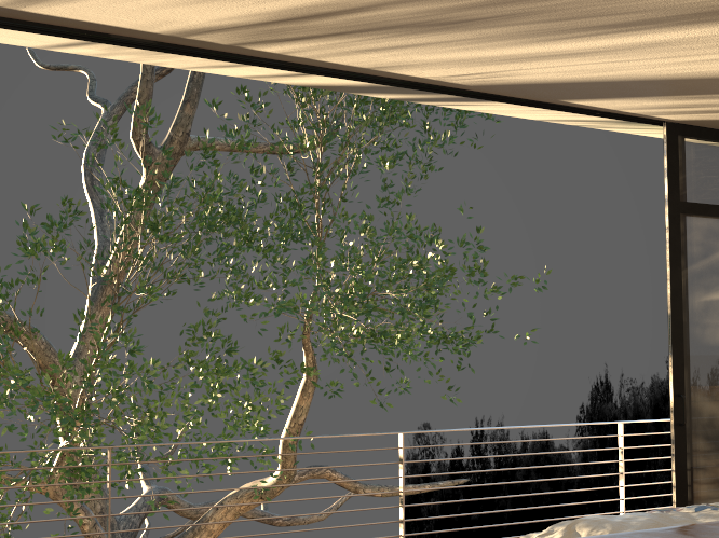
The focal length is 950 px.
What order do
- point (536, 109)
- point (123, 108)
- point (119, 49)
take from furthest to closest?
point (123, 108), point (536, 109), point (119, 49)

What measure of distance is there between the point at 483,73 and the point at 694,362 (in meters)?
2.13

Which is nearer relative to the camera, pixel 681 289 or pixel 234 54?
pixel 234 54

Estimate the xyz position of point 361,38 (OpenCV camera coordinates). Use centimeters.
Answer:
(1, -85, 352)

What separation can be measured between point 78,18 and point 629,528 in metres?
2.73

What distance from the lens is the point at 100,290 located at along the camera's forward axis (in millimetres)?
12824

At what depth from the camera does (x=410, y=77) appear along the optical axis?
433 centimetres

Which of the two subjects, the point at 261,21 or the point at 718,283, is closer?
the point at 261,21

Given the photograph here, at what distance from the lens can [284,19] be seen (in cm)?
331

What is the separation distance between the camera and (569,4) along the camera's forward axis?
278 cm

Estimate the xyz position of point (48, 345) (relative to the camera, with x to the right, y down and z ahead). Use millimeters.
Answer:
(-3995, 987, 12364)

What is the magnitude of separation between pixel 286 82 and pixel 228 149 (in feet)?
26.7

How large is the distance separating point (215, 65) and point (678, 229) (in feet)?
8.51

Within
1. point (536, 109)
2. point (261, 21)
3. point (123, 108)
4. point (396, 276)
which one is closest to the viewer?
point (261, 21)

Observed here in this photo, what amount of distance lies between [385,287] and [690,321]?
3532 mm

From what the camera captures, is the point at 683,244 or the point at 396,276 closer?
the point at 683,244

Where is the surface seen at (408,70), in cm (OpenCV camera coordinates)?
(22, -86, 416)

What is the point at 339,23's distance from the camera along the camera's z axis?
129 inches

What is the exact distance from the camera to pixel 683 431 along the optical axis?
5.04 meters

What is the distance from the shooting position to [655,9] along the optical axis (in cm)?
275

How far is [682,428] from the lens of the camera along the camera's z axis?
504cm

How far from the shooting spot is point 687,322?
5122 millimetres

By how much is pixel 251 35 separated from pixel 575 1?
137cm
